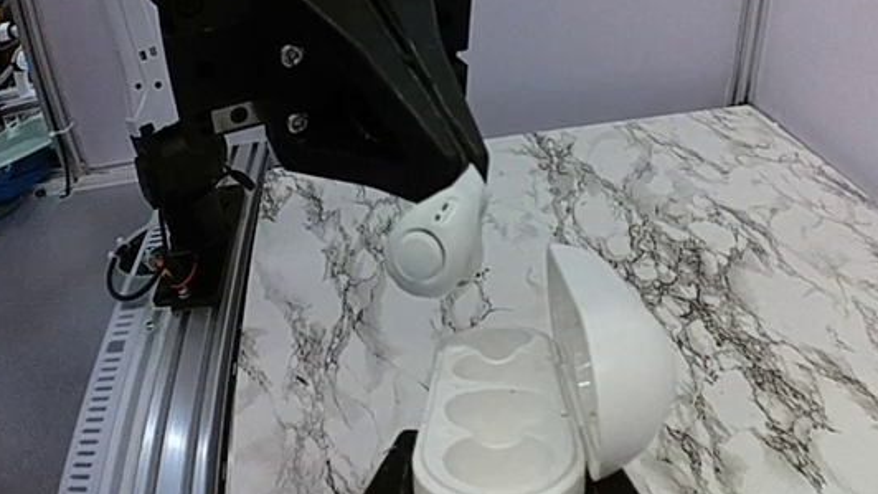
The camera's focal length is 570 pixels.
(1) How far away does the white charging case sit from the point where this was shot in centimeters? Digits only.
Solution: 8.0
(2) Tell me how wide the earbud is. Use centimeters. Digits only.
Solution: 2.2
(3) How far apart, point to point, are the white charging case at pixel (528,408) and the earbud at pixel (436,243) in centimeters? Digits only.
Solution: 3.5
